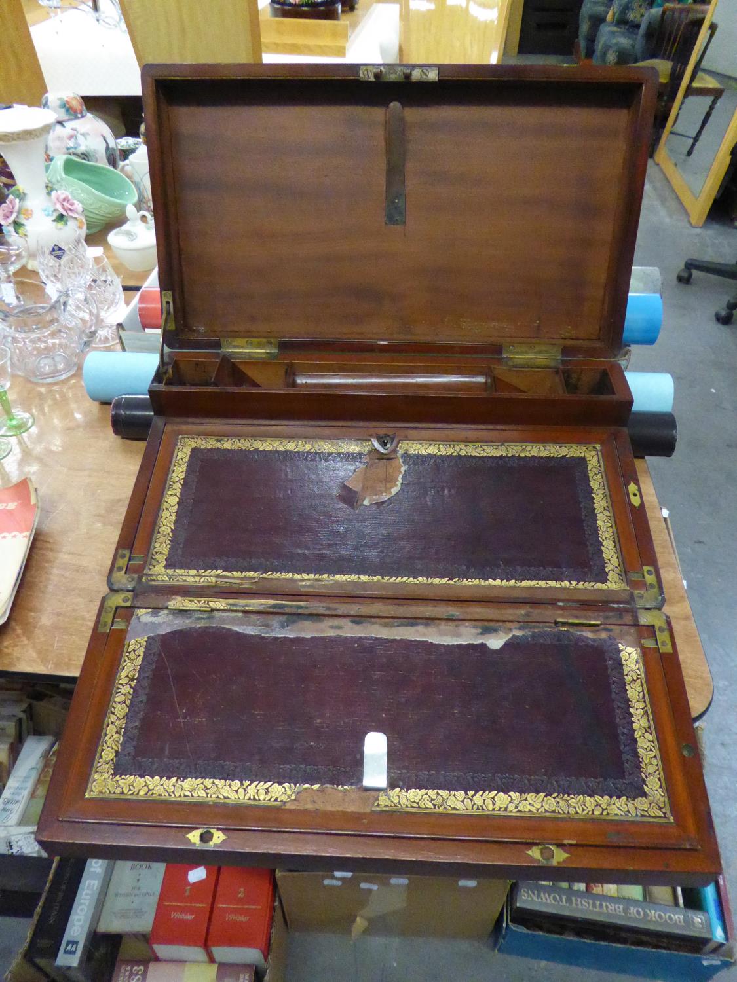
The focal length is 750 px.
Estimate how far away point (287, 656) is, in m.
0.55
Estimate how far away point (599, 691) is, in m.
0.53
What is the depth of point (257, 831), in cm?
48.8
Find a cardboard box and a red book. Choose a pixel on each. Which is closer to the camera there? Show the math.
Cardboard box: pixel (390, 903), depth ≈ 75.1 cm
Red book: pixel (184, 913), depth ≈ 68.1 cm
Depths: 68.1 < 75.1
Closer to the camera: red book
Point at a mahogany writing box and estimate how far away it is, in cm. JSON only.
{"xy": [392, 495], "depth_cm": 63.7}
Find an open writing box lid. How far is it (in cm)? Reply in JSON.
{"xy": [440, 707], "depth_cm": 52.9}
